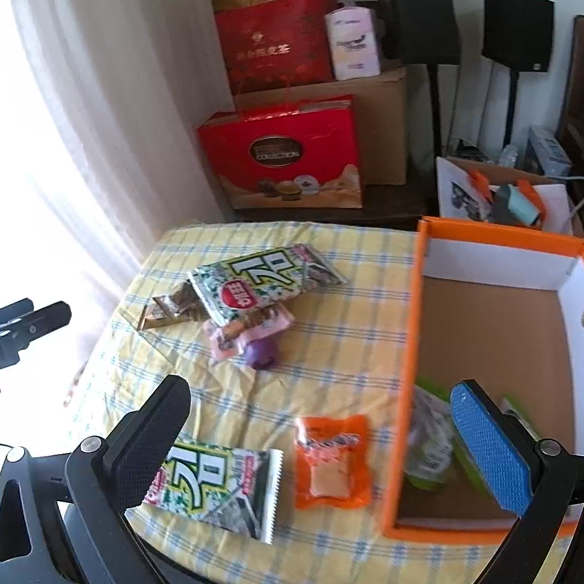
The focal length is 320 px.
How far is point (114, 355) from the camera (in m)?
0.32
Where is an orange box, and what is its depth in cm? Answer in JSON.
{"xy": [512, 309], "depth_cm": 27.1}
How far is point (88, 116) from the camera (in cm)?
28.1
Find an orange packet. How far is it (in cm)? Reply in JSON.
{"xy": [333, 475], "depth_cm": 20.6}
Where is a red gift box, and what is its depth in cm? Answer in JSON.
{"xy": [276, 43], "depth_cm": 48.5}
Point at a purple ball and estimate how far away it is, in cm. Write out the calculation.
Pixel: (262, 353)
Edge pixels: (245, 358), (277, 350)
Span in the image = √((277 − 245)² + (358 − 350)²) = 33 px
Physical span ≈ 3.0 cm
Depth = focal length × physical span / span in the image = 320 × 3.0 / 33 = 29.1 cm
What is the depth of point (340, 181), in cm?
62.4
